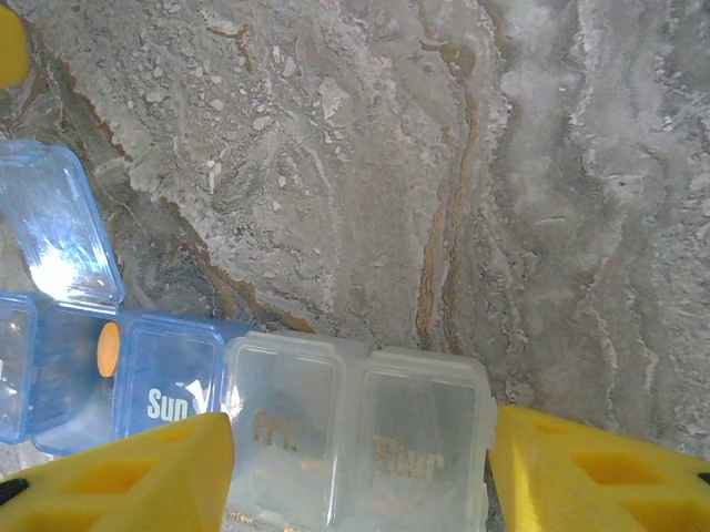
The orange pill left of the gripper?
yes
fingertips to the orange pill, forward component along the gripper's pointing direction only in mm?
27 mm
